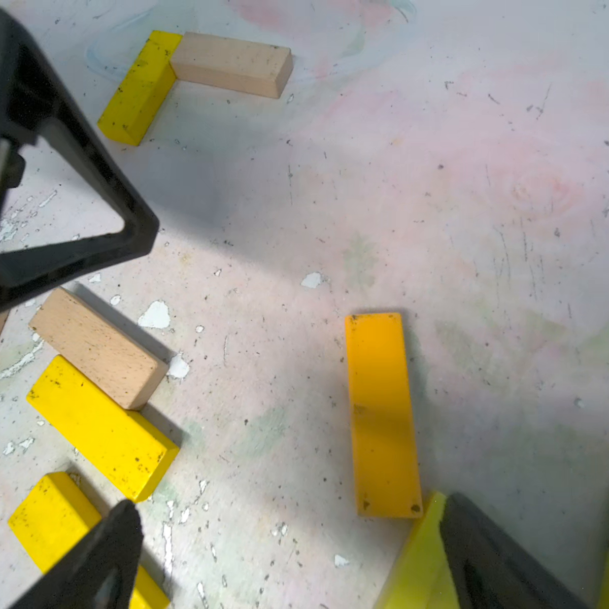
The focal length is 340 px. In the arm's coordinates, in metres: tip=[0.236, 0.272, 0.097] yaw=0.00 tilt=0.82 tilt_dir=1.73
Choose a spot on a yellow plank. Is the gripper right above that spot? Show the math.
Yellow plank: pixel (121, 442)
Going straight down, the gripper lands at: (312, 480)
Gap right in the image ≈ -0.100 m
Gap up in the image ≈ 0.016 m
Image right, in the arm's axes = (cos(yaw), sin(yaw)) = (cos(0.00), sin(0.00)) = (1.000, 0.000)
Image up, in the arm's axes = (-sin(yaw), cos(yaw)) = (0.000, 1.000)
Move = gap right × image right + gap up × image up = -0.100 × (1.000, 0.000) + 0.016 × (0.000, 1.000) = (-0.100, 0.016) m
Goal = tip + move = (0.236, 0.272) + (-0.100, 0.016) = (0.136, 0.288) m
Distance to move = √((-0.100)² + 0.016²) = 0.101 m
Lined up (within 0.02 m)? 0.101 ≥ 0.02, so no
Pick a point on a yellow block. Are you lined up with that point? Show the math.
Yellow block: pixel (384, 445)
Going straight down, the gripper lands at: (312, 480)
Gap right in the image ≈ 0.036 m
Gap up in the image ≈ 0.016 m
Image right, in the arm's axes = (cos(yaw), sin(yaw)) = (cos(0.00), sin(0.00)) = (1.000, 0.000)
Image up, in the arm's axes = (-sin(yaw), cos(yaw)) = (0.000, 1.000)
Move = gap right × image right + gap up × image up = 0.036 × (1.000, 0.000) + 0.016 × (0.000, 1.000) = (0.036, 0.016) m
Goal = tip + move = (0.236, 0.272) + (0.036, 0.016) = (0.272, 0.288) m
Distance to move = √(0.036² + 0.016²) = 0.039 m
Lined up (within 0.02 m)? 0.039 ≥ 0.02, so no
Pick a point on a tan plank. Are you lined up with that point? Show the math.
Tan plank: pixel (117, 364)
Going straight down, the gripper lands at: (312, 480)
Gap right in the image ≈ -0.109 m
Gap up in the image ≈ 0.056 m
Image right, in the arm's axes = (cos(yaw), sin(yaw)) = (cos(0.00), sin(0.00)) = (1.000, 0.000)
Image up, in the arm's axes = (-sin(yaw), cos(yaw)) = (0.000, 1.000)
Move = gap right × image right + gap up × image up = -0.109 × (1.000, 0.000) + 0.056 × (0.000, 1.000) = (-0.109, 0.056) m
Goal = tip + move = (0.236, 0.272) + (-0.109, 0.056) = (0.127, 0.328) m
Distance to move = √((-0.109)² + 0.056²) = 0.123 m
Lined up (within 0.02 m)? 0.123 ≥ 0.02, so no
